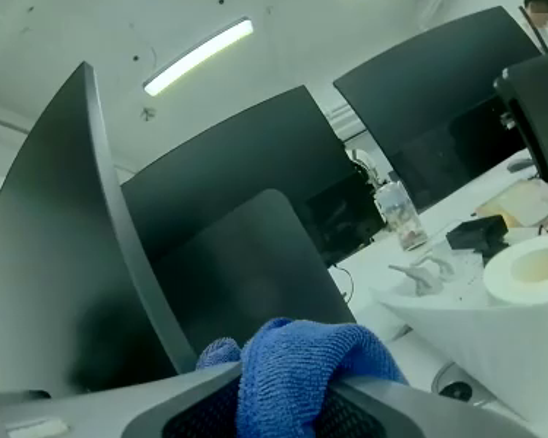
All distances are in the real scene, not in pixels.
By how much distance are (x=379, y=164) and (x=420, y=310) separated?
11.456ft

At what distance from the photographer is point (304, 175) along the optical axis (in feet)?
1.455

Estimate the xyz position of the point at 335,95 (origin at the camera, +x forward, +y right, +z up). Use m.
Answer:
(2.979, 0.851, 1.794)

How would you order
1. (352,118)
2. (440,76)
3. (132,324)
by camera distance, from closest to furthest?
(132,324) → (440,76) → (352,118)

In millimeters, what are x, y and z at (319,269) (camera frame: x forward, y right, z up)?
(233, 50, -55)

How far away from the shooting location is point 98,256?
0.376 feet

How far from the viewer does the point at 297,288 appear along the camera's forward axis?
23.2cm

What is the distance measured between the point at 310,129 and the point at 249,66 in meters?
3.104

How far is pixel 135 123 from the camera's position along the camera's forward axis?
8.926 feet

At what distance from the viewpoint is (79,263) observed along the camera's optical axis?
0.120 meters

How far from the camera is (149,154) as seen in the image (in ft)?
10.960

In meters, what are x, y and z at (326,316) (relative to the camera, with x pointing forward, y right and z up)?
(0.222, 0.058, -0.106)

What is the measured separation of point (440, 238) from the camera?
455 mm

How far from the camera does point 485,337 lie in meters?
0.094

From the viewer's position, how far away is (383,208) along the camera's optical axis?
54.6 cm

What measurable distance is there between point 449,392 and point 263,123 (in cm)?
51.0

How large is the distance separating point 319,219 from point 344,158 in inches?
5.72

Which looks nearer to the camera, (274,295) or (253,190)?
(274,295)

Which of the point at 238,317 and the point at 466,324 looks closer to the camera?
the point at 466,324

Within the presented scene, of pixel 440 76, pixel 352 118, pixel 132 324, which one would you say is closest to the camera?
pixel 132 324

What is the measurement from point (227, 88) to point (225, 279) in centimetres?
345.6

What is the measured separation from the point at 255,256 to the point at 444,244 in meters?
0.367

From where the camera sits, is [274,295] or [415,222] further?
[415,222]
